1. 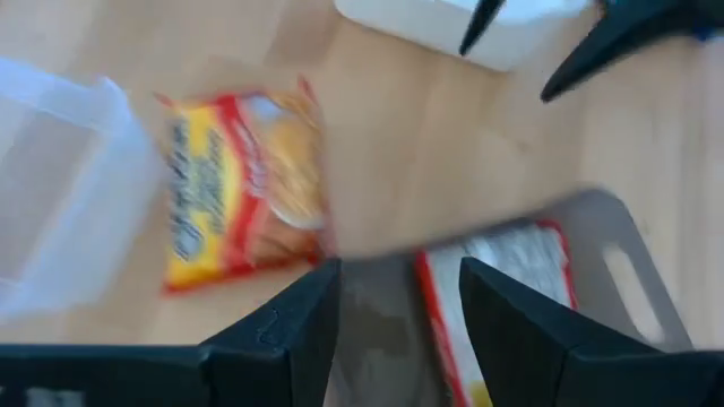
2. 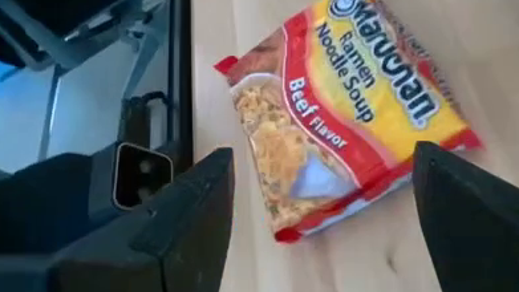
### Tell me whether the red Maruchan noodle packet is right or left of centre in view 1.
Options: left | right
left

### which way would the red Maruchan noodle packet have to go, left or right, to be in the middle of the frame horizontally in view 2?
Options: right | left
left

